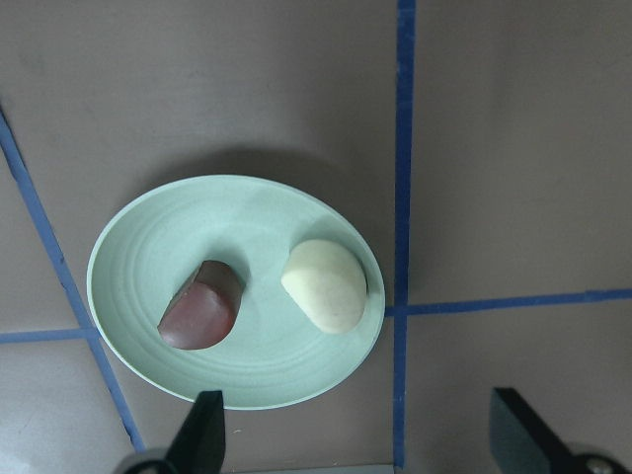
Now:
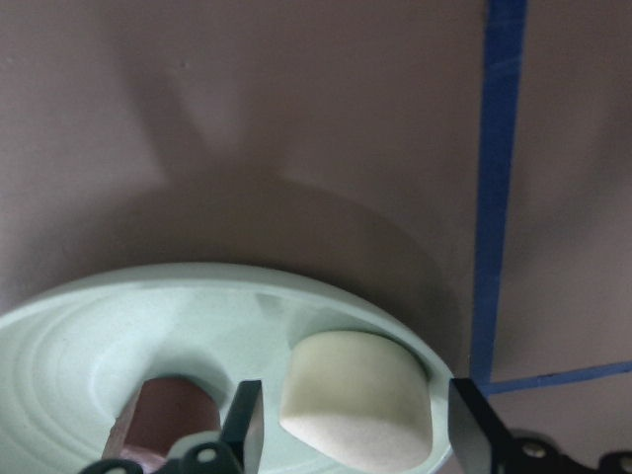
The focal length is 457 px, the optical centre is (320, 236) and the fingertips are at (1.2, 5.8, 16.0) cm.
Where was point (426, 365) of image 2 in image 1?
[367, 271]
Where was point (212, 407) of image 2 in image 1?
[239, 286]
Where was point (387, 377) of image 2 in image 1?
[342, 260]
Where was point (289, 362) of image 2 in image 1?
[289, 257]
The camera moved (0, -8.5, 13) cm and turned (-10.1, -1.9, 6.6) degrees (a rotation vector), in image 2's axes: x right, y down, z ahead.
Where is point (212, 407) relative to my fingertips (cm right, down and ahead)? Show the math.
Match in image 1: (239, 286)
Lens distortion: small
With the camera's turn undone = (239, 286) rotated by (10.1, 1.9, -6.6) degrees = (257, 213)
Shift in y = 213 - 407 = -194 px
Pixels from centre = 213 - 236 = -23 px
Depth = (focal length × move down - pixels from centre × move ahead) / shift = (457 × (-8.5) - (-23) × 13) / (-194) = (-3884.5 - (-299)) / (-194) = -3585.5 / (-194) = 18.5 cm
Right of the camera = (x - centre x) × depth / focal length = (212 - 320) × 18.5 / 457 = -4.4 cm
Down from the camera = (y - centre y) × depth / focal length = (407 - 236) × 18.5 / 457 = 6.9 cm
From the fingertips = (right, down, depth) - fingertips = (-4.4, 6.9, 18.5) - (1.2, 5.8, 16.0) = (-5.6, 1.1, 2.5) cm
Between the fingers? no
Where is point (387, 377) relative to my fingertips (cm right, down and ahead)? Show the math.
Match in image 1: (342, 260)
Lens distortion: small
With the camera's turn undone = (342, 260) rotated by (10.1, 1.9, -6.6) degrees = (355, 176)
Shift in y = 176 - 377 = -201 px
Pixels from centre = 176 - 236 = -60 px
Depth = (focal length × move down - pixels from centre × move ahead) / shift = (457 × (-8.5) - (-60) × 13) / (-201) = (-3884.5 - (-780)) / (-201) = -3104.5 / (-201) = 15.4 cm
Right of the camera = (x - centre x) × depth / focal length = (387 - 320) × 15.4 / 457 = 2.3 cm
Down from the camera = (y - centre y) × depth / focal length = (377 - 236) × 15.4 / 457 = 4.8 cm
From the fingertips = (right, down, depth) - fingertips = (2.3, 4.8, 15.4) - (1.2, 5.8, 16.0) = (1.1, -1.0, -0.6) cm
Between the fingers? maybe
